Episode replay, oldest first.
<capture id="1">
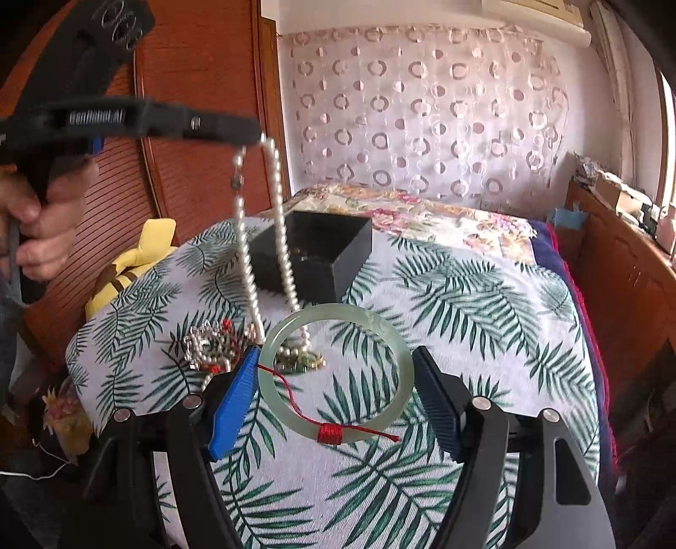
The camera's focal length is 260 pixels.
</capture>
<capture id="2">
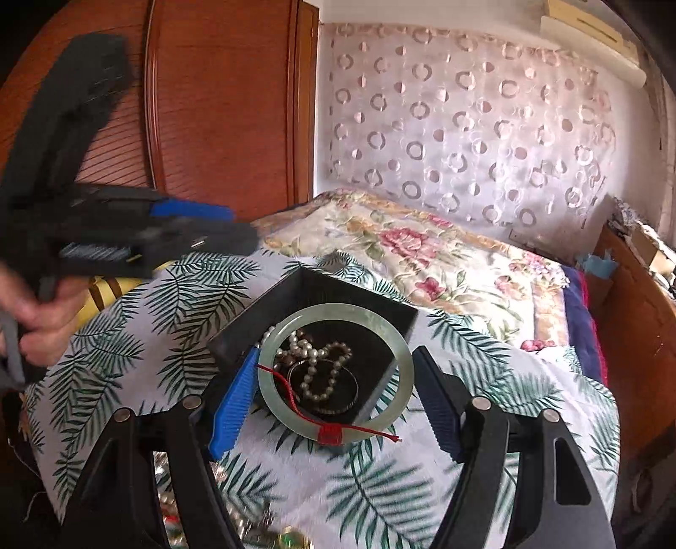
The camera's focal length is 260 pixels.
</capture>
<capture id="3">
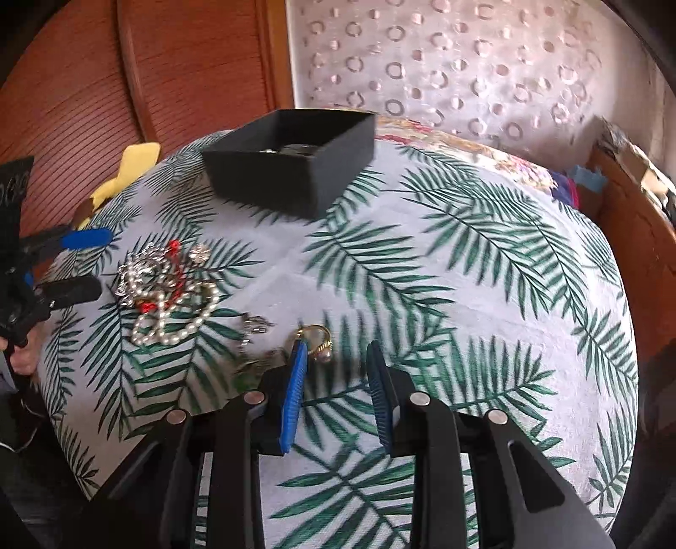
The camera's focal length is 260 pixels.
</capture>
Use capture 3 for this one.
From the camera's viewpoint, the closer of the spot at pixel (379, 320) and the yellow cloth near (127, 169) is the spot at pixel (379, 320).
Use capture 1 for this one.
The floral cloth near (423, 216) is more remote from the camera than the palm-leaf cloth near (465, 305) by 0.946 m.
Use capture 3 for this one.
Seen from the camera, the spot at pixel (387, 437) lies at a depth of 0.071 m.
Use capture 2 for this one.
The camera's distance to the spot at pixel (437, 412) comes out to 0.082 m.
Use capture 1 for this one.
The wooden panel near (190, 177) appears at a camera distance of 0.907 m.
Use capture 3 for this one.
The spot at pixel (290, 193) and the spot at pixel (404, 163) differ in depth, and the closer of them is the spot at pixel (290, 193).
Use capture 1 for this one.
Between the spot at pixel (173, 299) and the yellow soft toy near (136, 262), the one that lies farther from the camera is the yellow soft toy near (136, 262).
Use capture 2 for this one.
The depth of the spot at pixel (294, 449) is 0.172 m.
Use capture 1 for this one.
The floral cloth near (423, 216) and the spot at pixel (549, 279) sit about 0.995 m from each other.
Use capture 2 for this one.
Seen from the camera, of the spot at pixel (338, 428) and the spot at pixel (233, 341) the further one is the spot at pixel (233, 341).
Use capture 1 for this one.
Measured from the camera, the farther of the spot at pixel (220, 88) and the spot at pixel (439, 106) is the spot at pixel (439, 106).
